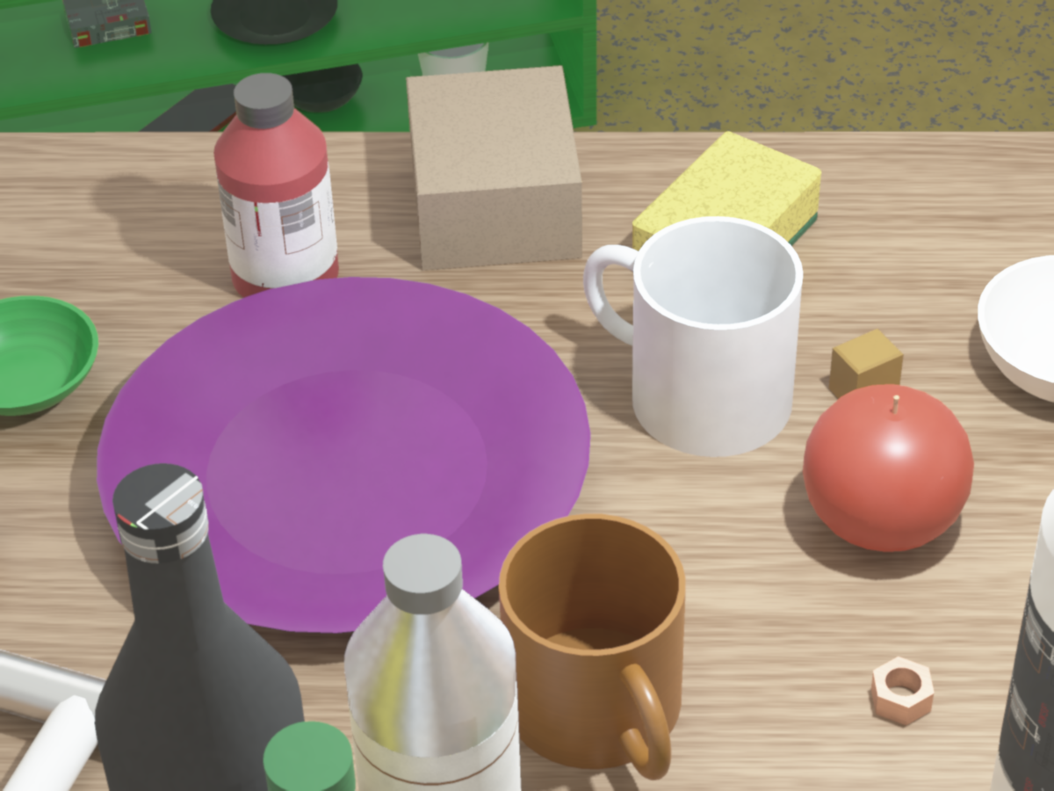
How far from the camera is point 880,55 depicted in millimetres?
2846

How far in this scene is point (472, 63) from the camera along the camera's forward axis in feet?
8.852

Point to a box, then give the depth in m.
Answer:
[494, 168], 1.310 m

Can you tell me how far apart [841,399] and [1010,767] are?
217 mm

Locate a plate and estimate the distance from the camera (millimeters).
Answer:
[353,439], 1238 millimeters

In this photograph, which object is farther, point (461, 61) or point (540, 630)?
point (461, 61)

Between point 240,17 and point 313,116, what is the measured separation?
158 mm

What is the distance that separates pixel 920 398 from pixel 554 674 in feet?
0.775

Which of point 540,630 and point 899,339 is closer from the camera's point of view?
point 540,630

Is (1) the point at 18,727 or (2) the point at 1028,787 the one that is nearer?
(2) the point at 1028,787

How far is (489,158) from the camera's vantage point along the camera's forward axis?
131.6 cm

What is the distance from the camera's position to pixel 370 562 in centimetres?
117.8

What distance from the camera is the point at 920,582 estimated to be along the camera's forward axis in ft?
3.829

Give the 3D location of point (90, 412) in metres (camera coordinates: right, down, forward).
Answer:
(-0.228, 0.009, 1.262)

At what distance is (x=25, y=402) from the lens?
123.4 cm

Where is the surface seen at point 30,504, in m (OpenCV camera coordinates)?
(-0.250, 0.055, 1.216)

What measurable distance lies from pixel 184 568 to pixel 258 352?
0.469 meters

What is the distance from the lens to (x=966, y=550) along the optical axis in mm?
1181

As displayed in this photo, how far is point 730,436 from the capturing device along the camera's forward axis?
4.001ft
